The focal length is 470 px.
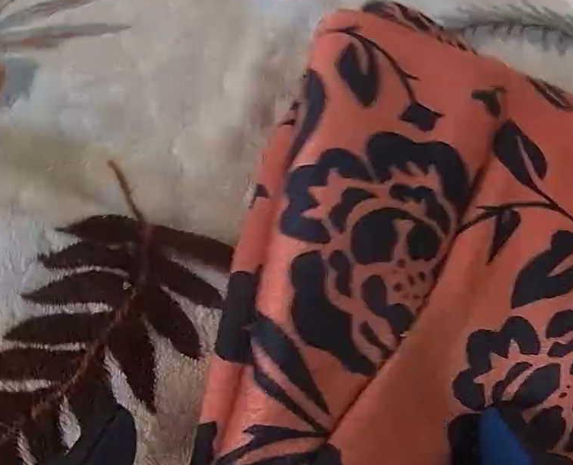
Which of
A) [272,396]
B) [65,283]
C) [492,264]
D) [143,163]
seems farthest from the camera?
[143,163]

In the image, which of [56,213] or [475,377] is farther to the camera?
[56,213]

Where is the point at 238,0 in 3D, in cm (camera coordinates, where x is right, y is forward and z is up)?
(-2.7, 23.7, 12.9)

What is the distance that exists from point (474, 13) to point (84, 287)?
0.272 meters

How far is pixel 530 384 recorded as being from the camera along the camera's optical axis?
0.098 metres

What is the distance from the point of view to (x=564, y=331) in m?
0.103

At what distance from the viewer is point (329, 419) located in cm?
8.9

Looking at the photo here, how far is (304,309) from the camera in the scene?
9.8 centimetres

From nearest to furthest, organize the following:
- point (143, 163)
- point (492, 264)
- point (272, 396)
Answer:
point (272, 396) → point (492, 264) → point (143, 163)

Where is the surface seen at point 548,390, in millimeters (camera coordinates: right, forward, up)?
(64, 97, -37)

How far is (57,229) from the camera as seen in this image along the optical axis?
14.8 centimetres

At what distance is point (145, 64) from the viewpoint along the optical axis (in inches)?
7.99

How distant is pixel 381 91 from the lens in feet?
0.422

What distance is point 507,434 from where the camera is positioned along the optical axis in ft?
0.276

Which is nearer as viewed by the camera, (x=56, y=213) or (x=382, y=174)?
(x=382, y=174)

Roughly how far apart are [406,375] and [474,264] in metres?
0.035

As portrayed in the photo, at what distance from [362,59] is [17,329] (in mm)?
137

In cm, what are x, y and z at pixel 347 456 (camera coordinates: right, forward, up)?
(1.2, 8.4, -4.4)

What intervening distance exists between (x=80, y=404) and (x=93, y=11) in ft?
0.685

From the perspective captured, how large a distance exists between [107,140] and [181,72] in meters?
0.049

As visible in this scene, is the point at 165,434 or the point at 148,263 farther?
the point at 148,263

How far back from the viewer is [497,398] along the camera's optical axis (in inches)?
3.84

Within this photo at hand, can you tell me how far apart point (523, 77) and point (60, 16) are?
23.5 centimetres
